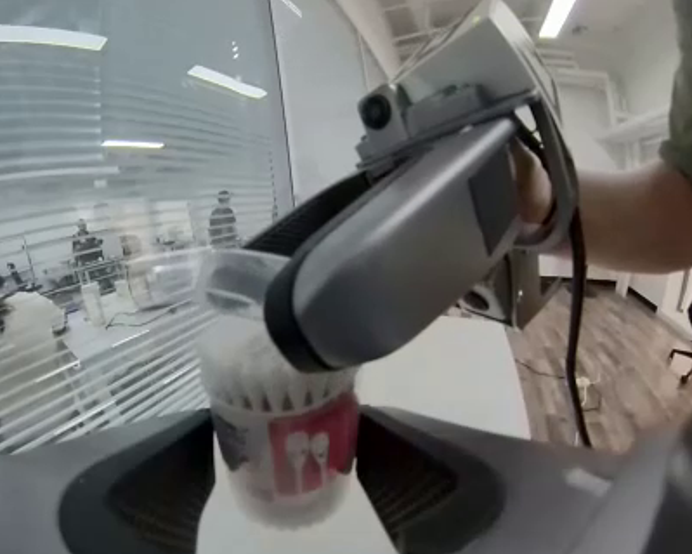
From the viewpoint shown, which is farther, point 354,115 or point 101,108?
point 354,115

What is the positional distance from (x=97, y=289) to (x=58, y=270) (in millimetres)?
67

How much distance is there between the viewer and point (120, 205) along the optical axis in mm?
305

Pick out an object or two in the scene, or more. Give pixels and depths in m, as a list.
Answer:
- cotton swab container (285, 441): 0.063 m
- swabs (285, 395): 0.060 m

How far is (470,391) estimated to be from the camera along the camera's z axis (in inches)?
20.53

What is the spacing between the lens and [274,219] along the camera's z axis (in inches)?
26.66

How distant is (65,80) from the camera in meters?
0.186

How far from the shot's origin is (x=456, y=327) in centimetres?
81.1

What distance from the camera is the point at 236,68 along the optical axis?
50.5 cm

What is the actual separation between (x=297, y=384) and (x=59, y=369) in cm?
42.6

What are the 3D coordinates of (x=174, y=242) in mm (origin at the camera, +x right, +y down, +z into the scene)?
(-306, -67, 404)

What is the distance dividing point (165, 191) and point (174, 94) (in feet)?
0.652

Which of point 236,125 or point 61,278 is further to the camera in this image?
point 236,125

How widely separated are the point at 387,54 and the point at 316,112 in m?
2.194

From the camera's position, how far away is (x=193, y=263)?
0.445 meters

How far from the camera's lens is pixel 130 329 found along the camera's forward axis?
32.7 centimetres

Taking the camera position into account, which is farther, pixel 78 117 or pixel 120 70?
pixel 120 70

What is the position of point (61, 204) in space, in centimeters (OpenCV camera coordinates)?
(-37.9, -11.0, 21.9)
